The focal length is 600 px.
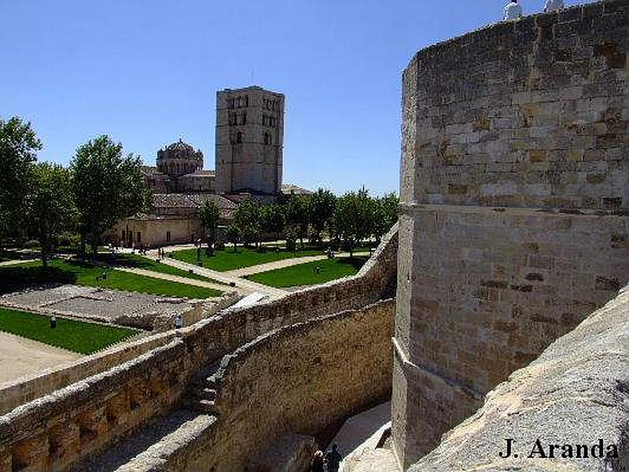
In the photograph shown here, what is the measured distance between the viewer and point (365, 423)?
13.9 metres

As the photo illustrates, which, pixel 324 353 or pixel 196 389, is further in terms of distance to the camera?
pixel 324 353

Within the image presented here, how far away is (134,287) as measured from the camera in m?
29.0

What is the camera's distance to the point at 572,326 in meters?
6.23

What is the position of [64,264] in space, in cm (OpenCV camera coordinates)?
(-1515, 174, 3650)

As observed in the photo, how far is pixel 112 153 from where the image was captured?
42.5m

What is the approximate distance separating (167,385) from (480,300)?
16.5 ft

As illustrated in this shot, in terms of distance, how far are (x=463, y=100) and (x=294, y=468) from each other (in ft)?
23.9

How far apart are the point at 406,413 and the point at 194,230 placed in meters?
47.1

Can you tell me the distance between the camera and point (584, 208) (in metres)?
6.08

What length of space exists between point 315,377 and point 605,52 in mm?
9076

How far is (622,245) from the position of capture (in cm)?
588

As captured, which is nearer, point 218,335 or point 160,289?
point 218,335

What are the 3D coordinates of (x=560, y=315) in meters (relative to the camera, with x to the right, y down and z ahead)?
(2.59, 0.84, 6.34)

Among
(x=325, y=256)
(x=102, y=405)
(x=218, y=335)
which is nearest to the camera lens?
(x=102, y=405)

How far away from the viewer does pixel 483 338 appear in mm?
7055

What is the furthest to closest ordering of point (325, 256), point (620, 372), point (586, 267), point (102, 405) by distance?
point (325, 256), point (102, 405), point (586, 267), point (620, 372)

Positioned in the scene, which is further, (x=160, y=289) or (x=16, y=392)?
(x=160, y=289)

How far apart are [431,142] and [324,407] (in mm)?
7712

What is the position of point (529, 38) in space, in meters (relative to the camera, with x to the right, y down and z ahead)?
(2.29, -2.10, 6.44)

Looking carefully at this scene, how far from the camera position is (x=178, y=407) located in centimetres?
959

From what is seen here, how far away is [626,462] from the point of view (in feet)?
7.55

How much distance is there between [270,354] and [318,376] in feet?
6.86
